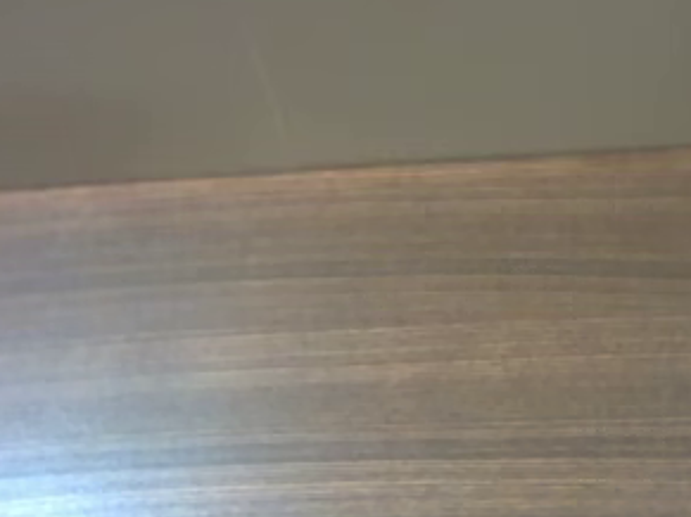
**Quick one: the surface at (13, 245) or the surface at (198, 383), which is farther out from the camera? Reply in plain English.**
That would be the surface at (13, 245).

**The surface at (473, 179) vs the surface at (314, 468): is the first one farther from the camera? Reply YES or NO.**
YES.

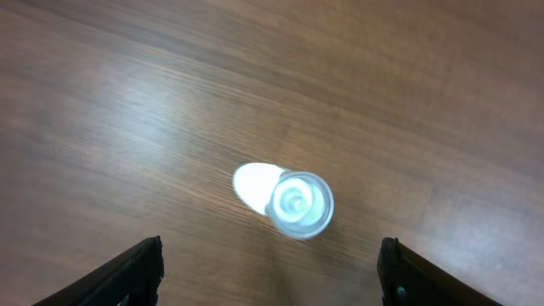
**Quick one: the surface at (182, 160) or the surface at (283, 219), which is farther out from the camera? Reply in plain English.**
That would be the surface at (182, 160).

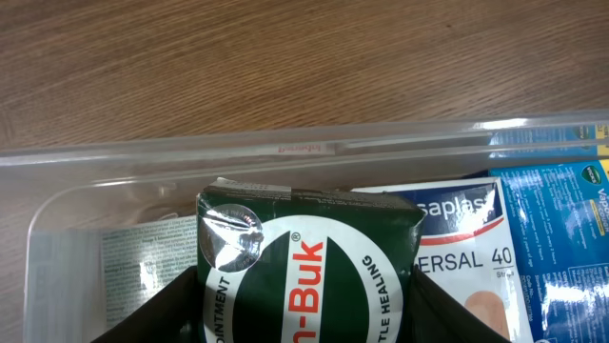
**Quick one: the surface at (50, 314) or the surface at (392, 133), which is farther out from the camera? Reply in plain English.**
That would be the surface at (392, 133).

